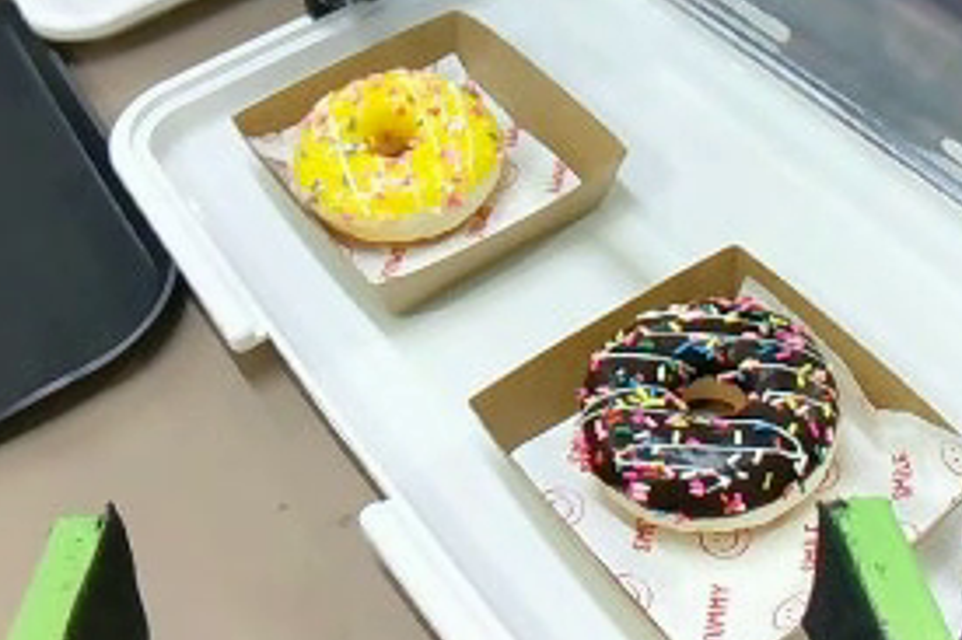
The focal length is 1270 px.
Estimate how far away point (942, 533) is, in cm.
40.7
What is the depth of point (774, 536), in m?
0.424
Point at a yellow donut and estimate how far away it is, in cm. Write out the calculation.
Pixel: (400, 152)
Edge pixels: (295, 157), (501, 157)
Span in the image = 501 − 295 = 206 px
Real span ≈ 9.2 cm
Distance from the camera = focal length × real span / span in the image = 1270 × 9.2 / 206 = 56.7 cm
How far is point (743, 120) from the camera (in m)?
0.599
